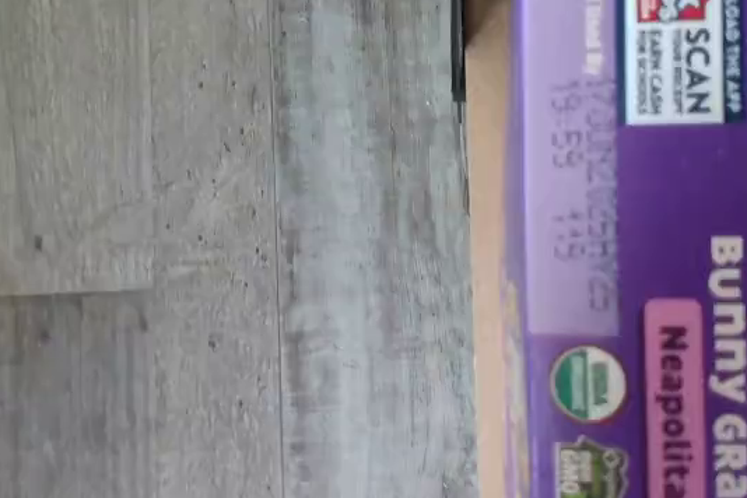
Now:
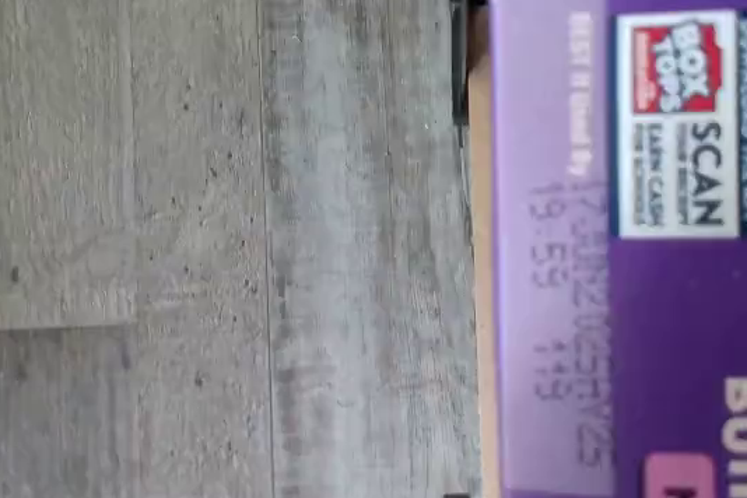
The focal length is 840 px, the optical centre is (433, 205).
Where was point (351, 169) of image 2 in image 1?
[356, 144]
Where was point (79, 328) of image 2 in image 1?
[99, 292]
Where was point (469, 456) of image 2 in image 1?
[467, 414]
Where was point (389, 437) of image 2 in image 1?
[392, 396]
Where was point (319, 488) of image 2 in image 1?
[325, 445]
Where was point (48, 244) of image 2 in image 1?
[70, 213]
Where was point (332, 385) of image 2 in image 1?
[337, 347]
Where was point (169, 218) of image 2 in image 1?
[185, 190]
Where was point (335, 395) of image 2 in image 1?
[340, 356]
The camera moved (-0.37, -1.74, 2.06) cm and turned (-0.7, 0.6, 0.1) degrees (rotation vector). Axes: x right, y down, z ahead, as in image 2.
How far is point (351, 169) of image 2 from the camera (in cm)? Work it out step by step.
In image 1: (356, 144)
Lens distortion: small
With the camera's turn undone = (356, 144) rotated by (0.7, -0.6, -0.1) degrees = (347, 134)
Disparity in y = 134 - 169 = -35 px
Pixels from centre = 134 - 205 = -71 px
Depth = (focal length × move down - pixels from centre × move ahead) / disparity = (840 × (-1.74) - (-71) × 2.06) / (-35) = (-1461.6 - (-146.26)) / (-35) = -1315.34 / (-35) = 37.6 cm
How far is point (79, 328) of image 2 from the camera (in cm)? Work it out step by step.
In image 1: (99, 292)
Lens distortion: small
With the camera's turn undone = (99, 292) rotated by (0.7, -0.6, -0.1) degrees = (89, 283)
Disparity in y = 283 - 328 = -45 px
Pixels from centre = 283 - 205 = 78 px
Depth = (focal length × move down - pixels from centre × move ahead) / disparity = (840 × (-1.74) - 78 × 2.06) / (-45) = (-1461.6 - 160.68) / (-45) = -1622.28 / (-45) = 36.1 cm
